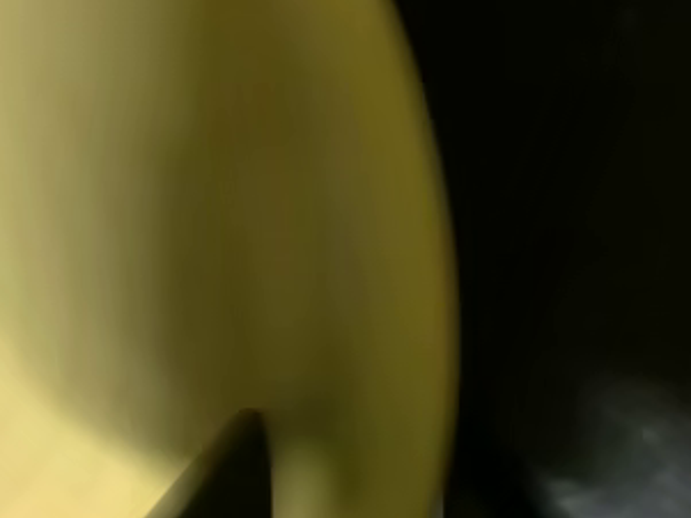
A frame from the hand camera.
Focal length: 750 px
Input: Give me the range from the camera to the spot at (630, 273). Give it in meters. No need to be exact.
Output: 0.09 meters
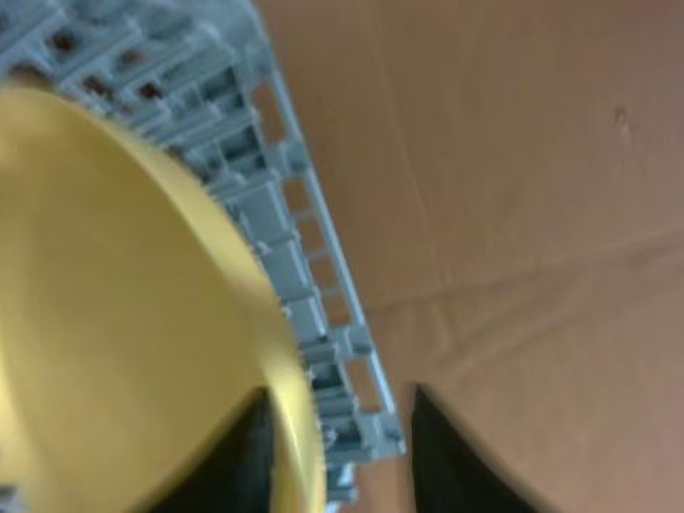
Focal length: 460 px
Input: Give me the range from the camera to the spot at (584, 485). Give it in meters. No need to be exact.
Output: 0.49 meters
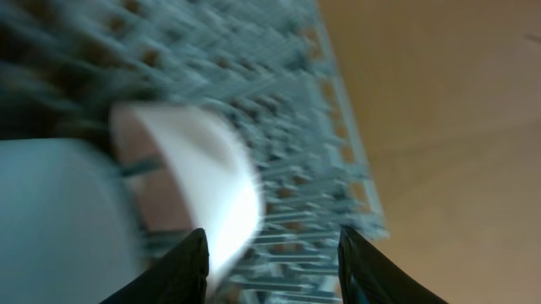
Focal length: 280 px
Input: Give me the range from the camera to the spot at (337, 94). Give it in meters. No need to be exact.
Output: 0.47 meters
